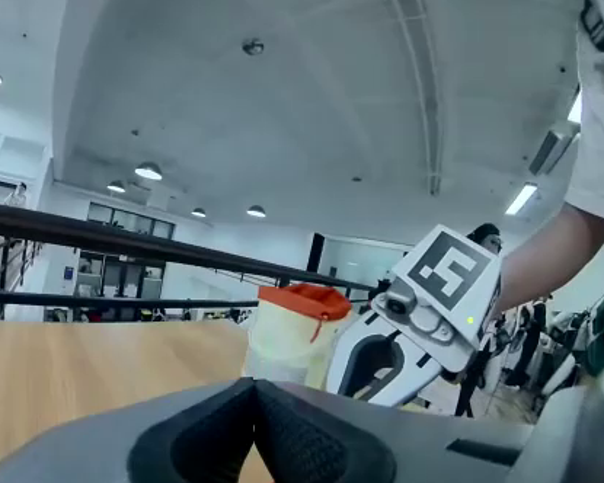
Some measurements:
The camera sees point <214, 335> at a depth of 60cm.
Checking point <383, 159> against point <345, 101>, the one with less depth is point <345, 101>.
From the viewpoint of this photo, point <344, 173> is 499cm away.
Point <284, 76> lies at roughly 264cm from the camera.
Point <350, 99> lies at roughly 297cm from the camera.
